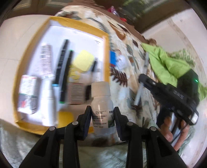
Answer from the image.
The difference in camera distance, the point at (36, 68) minus the point at (40, 102), is 0.023 m.
The difference in camera distance, the point at (91, 35) minus the point at (80, 128), is 0.182 m.
The difference in camera distance, the point at (133, 31) minus the yellow tray @ (107, 52), is 0.263 m.
Measured from the camera, the point at (41, 81) is 0.144 m away.
The segment joining the yellow tray @ (107, 52) and the point at (40, 102) has a length of 0.231 m.
The estimated depth of the point at (153, 91) from the camera is 0.153 m.
